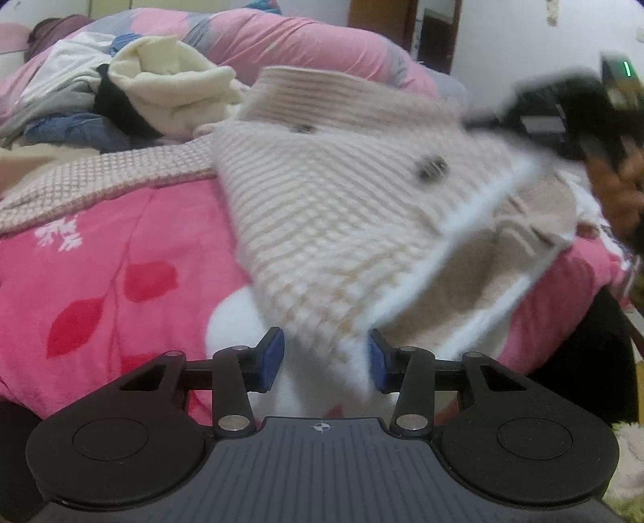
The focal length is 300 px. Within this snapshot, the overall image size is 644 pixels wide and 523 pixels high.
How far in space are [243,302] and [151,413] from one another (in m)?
0.14

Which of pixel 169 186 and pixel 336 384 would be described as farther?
pixel 169 186

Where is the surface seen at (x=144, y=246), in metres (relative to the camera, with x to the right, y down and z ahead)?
(-0.154, -0.016, 0.225)

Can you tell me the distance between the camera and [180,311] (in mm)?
178

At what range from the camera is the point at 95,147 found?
1.269 feet

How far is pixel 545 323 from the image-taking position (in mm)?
229

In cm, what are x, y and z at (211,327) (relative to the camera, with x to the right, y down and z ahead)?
(-6.9, 3.8, 17.3)

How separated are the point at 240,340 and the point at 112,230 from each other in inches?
7.29

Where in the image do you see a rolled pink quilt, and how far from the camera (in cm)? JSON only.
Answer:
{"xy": [289, 44], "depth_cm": 63.6}

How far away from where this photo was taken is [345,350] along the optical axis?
139mm

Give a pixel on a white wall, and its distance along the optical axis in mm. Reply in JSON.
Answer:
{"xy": [523, 44], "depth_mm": 1150}

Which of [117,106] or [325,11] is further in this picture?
[325,11]

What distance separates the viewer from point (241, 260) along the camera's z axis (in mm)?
219

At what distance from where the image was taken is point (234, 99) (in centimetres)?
54.0

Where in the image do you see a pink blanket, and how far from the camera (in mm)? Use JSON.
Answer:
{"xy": [101, 258], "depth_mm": 204}

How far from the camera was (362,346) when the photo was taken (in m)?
0.14

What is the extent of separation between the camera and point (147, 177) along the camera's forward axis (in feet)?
1.03

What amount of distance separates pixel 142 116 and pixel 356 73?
622 millimetres

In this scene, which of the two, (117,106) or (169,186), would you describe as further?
(117,106)
